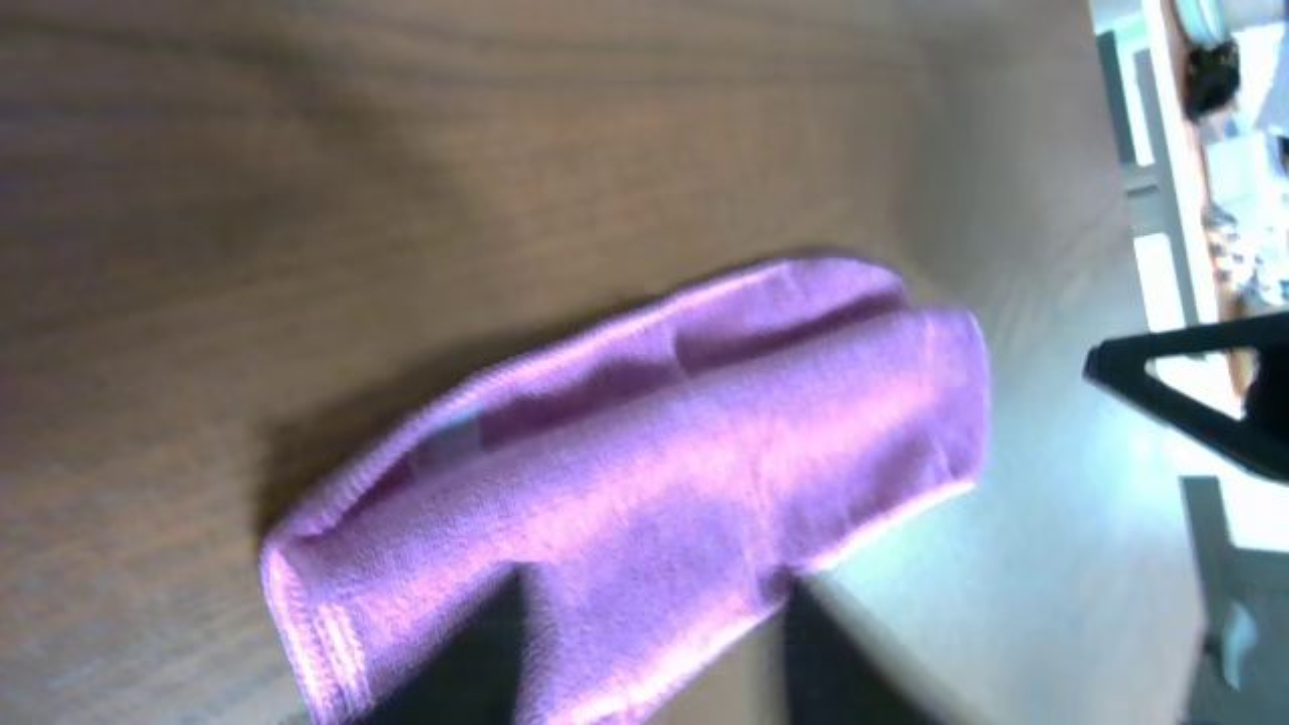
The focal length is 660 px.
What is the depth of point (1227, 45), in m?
0.883
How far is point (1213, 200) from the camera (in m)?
0.910
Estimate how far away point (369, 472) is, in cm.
15.0
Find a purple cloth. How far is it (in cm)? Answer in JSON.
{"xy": [669, 460], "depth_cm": 19.6}
